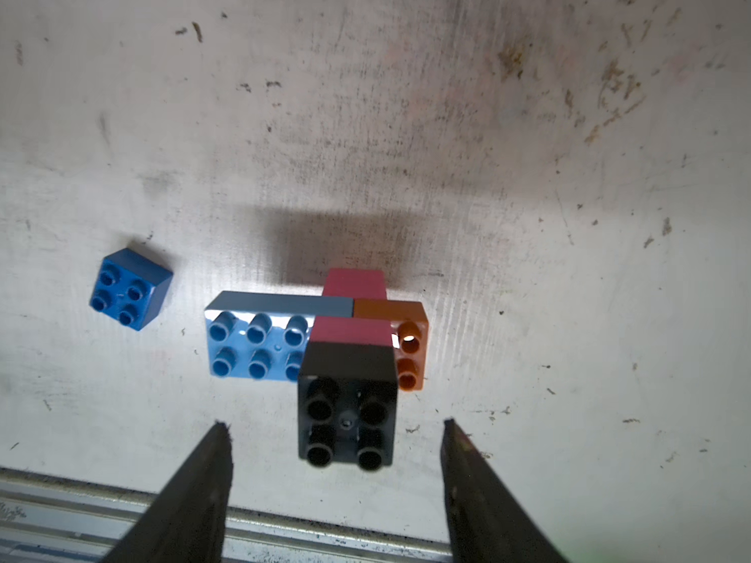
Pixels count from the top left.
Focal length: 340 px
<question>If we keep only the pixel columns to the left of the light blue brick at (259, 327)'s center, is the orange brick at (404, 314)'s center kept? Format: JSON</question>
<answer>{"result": "no"}</answer>
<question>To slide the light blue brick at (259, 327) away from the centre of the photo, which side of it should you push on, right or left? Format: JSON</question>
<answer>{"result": "right"}</answer>
